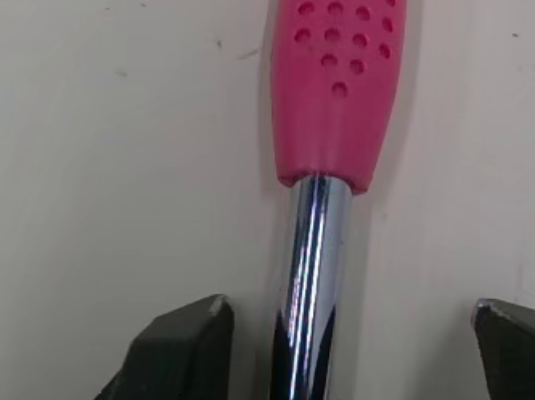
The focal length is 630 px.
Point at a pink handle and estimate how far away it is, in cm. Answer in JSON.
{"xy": [336, 55], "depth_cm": 10.3}
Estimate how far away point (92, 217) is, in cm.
10.3
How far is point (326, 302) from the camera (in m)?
0.10
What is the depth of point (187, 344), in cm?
7.6
